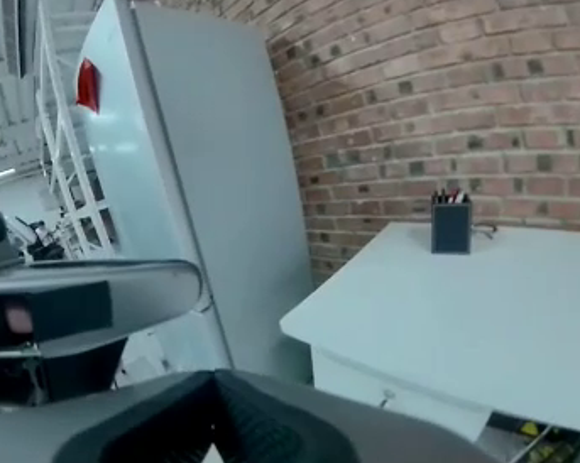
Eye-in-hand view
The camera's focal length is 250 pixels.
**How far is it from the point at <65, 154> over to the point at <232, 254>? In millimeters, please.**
1366 millimeters.

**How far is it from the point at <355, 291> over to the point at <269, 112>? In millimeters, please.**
636 millimeters.

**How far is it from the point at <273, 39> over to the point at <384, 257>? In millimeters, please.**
860 millimeters.

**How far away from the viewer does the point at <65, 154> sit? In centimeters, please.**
113.3 centimeters.

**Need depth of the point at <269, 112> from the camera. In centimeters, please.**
83.3 centimeters.

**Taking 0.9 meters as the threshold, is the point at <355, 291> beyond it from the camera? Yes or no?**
No.

